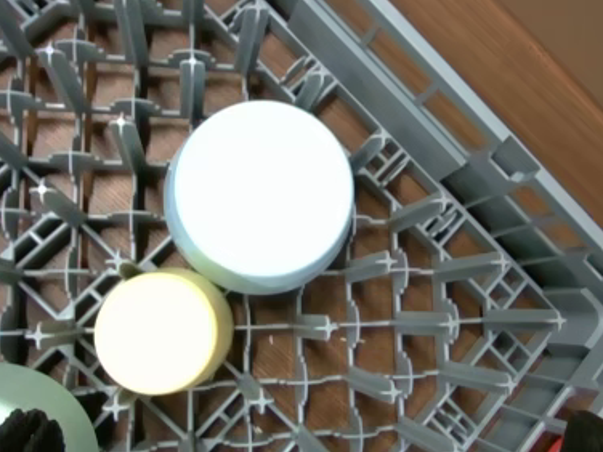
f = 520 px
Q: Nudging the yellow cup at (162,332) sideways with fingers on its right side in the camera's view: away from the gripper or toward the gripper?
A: Away from the gripper.
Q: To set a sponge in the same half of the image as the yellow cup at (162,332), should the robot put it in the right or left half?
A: Left.
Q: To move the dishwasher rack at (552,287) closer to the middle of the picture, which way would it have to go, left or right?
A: Left.
